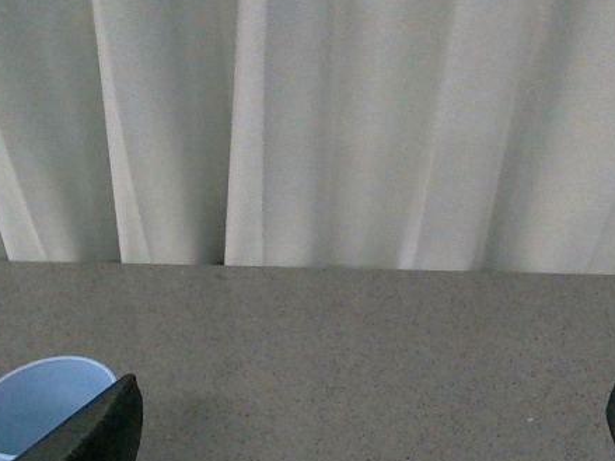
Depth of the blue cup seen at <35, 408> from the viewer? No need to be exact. 34 centimetres
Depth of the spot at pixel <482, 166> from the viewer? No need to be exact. 61 centimetres
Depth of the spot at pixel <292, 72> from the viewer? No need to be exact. 55 centimetres
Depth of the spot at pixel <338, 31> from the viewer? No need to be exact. 55 centimetres
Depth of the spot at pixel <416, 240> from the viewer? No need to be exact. 66 centimetres
